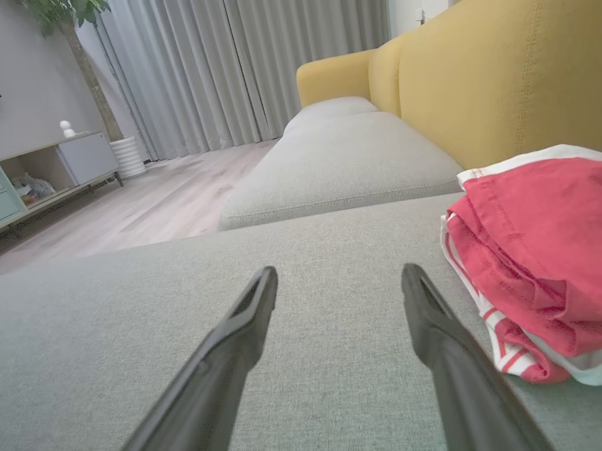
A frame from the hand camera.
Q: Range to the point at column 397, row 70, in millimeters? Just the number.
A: 1480
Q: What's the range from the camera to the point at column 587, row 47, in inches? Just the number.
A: 16.2
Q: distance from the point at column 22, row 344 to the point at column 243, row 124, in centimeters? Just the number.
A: 365.1
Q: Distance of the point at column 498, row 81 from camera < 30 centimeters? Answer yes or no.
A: no
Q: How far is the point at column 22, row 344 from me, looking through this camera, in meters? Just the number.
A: 0.305
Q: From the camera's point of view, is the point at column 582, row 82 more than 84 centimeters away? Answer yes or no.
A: no
